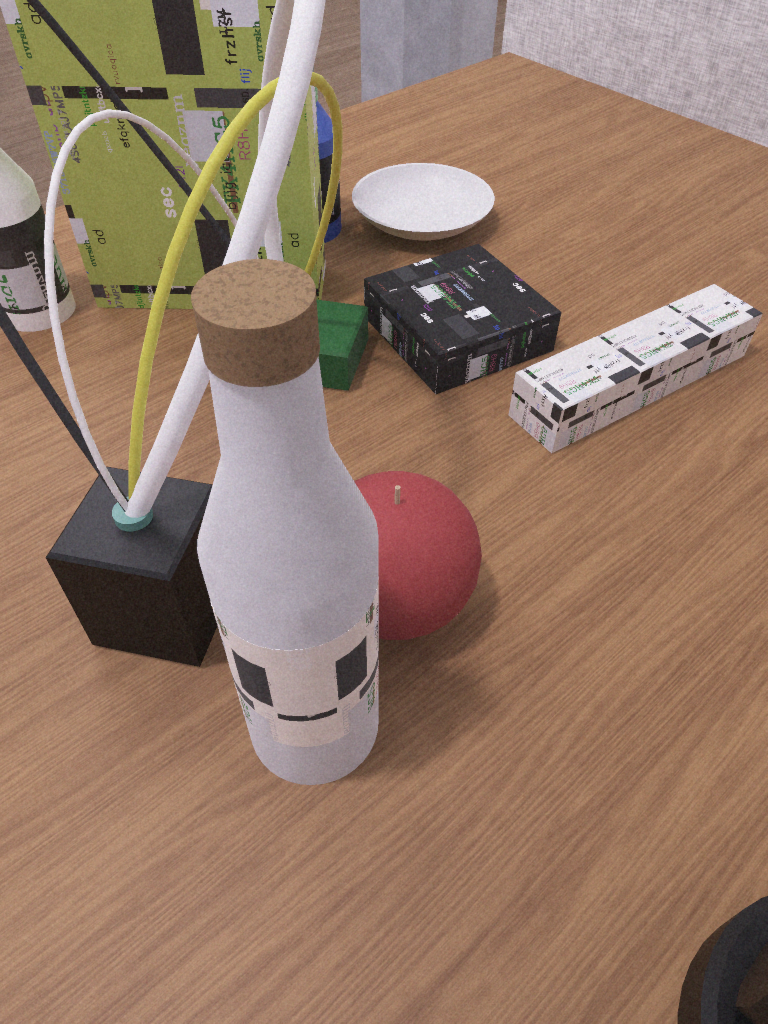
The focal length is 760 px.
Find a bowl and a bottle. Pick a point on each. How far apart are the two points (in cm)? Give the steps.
Bowl: pixel (422, 200), depth ≈ 68.2 cm
Bottle: pixel (286, 530), depth ≈ 22.1 cm
Difference in the image plane ≈ 29.0 cm
Depth difference = 68.2 - 22.1 = 46.1 cm
Distance = √(difference in the image plane² + depth difference²) = √(29.0² + 46.1²) = 54.5 cm
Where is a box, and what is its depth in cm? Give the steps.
Location: (460, 317)
Edge pixels: (387, 341), (531, 287)
Span in pixels = √((531 - 387)² + (341 - 287)²) = 154 px
Real span ≈ 10.8 cm
Distance = focal length · real span / span in pixels = 760 · 10.8 / 154 = 53.3 cm
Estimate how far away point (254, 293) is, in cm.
18.4
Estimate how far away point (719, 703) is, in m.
0.37
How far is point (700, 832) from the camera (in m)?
0.33
